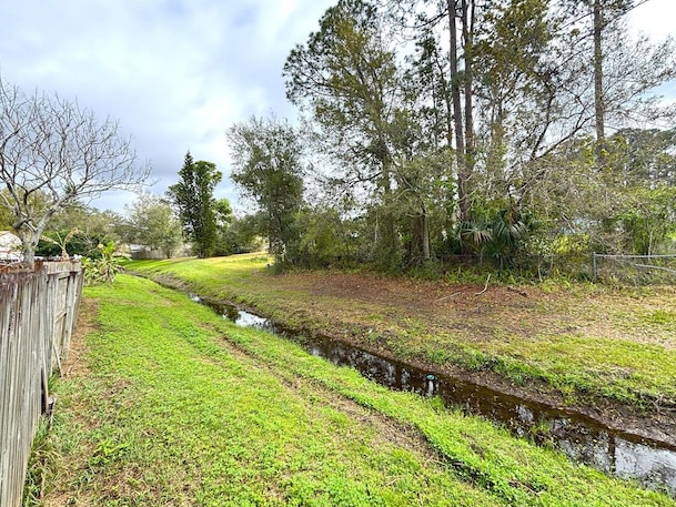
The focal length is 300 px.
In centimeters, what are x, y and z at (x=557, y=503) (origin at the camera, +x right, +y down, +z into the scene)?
(158, 180, 222)

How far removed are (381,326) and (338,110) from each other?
7.11 m

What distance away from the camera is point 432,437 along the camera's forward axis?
290 cm

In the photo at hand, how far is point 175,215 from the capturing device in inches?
1155

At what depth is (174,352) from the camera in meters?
4.75

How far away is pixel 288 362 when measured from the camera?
15.6 ft

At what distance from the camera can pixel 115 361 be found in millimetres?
4186

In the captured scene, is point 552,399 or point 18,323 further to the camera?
point 552,399

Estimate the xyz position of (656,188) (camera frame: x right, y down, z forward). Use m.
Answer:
(8.06, -1.67, 7.74)

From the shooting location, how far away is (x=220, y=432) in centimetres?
276

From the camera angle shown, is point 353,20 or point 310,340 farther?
point 353,20

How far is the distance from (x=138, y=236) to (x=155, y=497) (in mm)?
31410

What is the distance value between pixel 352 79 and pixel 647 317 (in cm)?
929

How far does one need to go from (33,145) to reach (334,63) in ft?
26.6

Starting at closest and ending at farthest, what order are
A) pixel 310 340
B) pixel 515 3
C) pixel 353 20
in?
pixel 310 340 → pixel 515 3 → pixel 353 20

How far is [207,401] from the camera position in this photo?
3.26m

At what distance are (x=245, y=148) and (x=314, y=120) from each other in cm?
667

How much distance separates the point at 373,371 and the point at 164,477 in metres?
3.24

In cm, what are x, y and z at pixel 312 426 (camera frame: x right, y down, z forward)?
(-26, 169, 299)

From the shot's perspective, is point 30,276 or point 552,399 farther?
point 552,399

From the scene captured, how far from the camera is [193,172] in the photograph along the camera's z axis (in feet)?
88.6

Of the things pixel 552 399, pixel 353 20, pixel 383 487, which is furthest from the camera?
pixel 353 20

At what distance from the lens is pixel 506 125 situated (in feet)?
25.5
